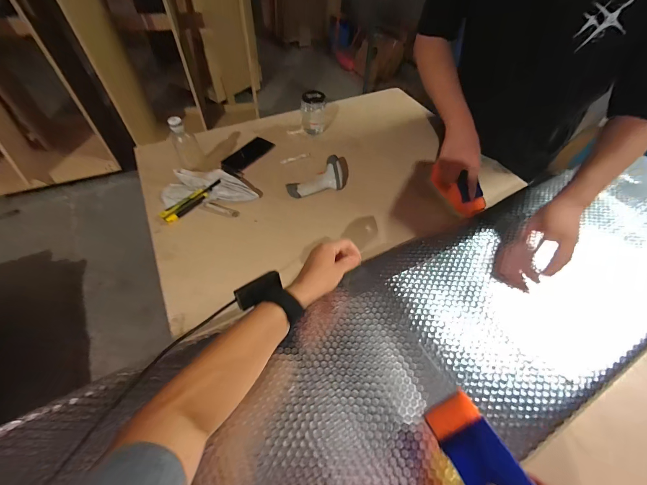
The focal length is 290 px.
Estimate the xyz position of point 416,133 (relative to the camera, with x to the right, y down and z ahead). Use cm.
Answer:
(36.3, -42.5, 111.7)

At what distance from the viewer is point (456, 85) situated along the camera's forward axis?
2.140 feet

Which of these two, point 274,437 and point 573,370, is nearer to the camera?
point 274,437

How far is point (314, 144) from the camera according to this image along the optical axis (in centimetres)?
91.6

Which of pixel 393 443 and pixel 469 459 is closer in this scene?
pixel 469 459

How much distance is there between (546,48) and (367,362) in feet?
2.743

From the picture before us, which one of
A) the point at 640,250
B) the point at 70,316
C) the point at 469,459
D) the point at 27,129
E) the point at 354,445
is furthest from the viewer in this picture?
the point at 27,129

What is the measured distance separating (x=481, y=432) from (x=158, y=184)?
0.876 m

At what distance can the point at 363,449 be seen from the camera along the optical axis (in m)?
0.385

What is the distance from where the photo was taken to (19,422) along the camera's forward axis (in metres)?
0.390

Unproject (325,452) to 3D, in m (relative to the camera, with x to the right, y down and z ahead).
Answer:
(0.003, 0.281, 0.383)

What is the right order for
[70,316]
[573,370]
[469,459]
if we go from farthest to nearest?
[70,316]
[573,370]
[469,459]

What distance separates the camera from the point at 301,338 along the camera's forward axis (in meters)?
0.470

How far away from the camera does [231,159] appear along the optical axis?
0.859 meters

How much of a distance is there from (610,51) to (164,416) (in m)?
1.015

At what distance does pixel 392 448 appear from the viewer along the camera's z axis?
0.385 meters

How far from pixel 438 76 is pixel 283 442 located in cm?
77.8

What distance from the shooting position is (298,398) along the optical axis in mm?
422

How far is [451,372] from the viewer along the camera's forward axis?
0.445 m

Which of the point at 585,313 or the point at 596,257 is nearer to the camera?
the point at 585,313

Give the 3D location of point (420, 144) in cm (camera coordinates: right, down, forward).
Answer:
(38.0, -38.7, 112.3)

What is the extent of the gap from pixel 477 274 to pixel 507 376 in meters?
0.180

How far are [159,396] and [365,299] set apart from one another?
0.332 meters
